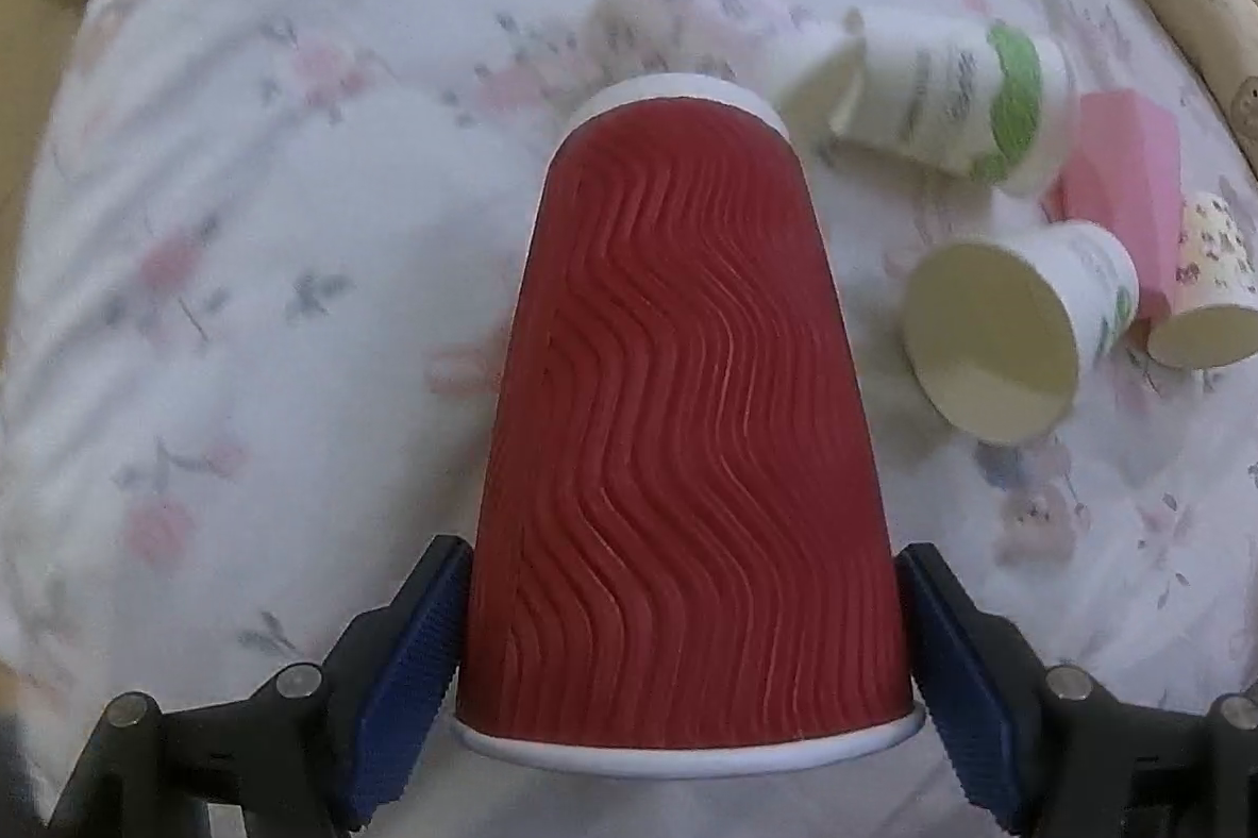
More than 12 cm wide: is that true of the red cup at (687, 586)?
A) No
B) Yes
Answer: A
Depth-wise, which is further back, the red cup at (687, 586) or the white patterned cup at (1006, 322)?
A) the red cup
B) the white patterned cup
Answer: B
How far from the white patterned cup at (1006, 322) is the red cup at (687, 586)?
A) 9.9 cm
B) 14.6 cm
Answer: B
